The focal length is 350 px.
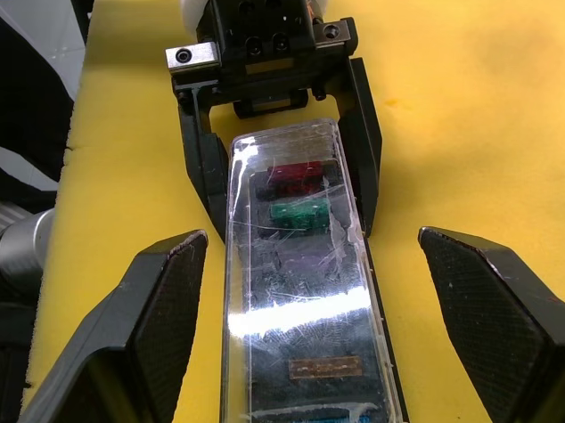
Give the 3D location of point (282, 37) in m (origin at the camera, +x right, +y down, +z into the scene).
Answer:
(0.000, -0.064, 0.126)

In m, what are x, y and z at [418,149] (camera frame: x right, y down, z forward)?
(0.060, -0.028, 0.153)

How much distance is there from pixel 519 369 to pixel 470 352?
0.055 ft

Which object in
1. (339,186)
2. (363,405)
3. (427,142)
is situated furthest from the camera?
(427,142)

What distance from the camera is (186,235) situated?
0.100 meters

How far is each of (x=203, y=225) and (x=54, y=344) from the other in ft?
0.227

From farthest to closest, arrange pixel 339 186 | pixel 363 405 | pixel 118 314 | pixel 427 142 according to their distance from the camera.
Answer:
1. pixel 427 142
2. pixel 339 186
3. pixel 363 405
4. pixel 118 314

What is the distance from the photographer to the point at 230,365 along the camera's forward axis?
0.094 meters

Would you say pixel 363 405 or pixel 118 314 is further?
pixel 363 405

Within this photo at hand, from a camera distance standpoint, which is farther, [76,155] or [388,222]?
[76,155]

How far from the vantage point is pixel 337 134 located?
4.68 inches

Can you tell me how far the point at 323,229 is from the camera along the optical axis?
110mm

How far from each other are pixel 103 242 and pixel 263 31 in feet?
0.345

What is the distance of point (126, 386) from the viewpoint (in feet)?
0.200

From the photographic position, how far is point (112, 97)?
18.5 centimetres

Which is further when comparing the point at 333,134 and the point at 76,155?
the point at 76,155

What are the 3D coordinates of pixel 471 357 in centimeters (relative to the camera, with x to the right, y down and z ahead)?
(4.4, 3.4, 7.9)

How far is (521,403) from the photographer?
0.063 meters

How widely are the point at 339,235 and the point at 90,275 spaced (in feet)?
0.331

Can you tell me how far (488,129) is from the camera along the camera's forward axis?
155 millimetres

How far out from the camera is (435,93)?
16.8 cm

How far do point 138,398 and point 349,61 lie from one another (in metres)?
0.137

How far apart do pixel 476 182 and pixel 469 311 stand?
83mm
